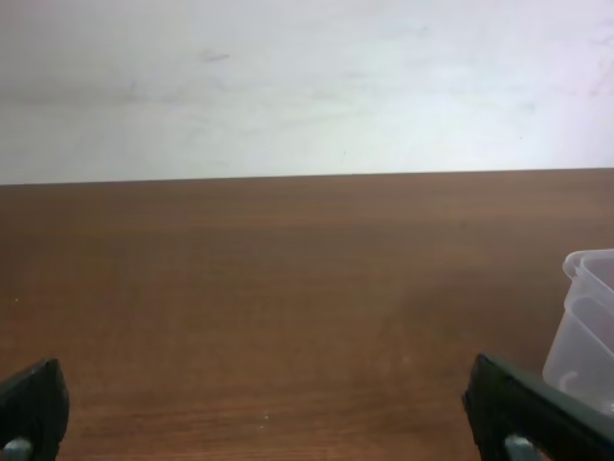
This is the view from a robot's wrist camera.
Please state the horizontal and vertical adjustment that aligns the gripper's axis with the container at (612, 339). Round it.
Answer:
right 20 cm, then down 9 cm
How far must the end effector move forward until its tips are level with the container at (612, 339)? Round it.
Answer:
roughly 11 cm
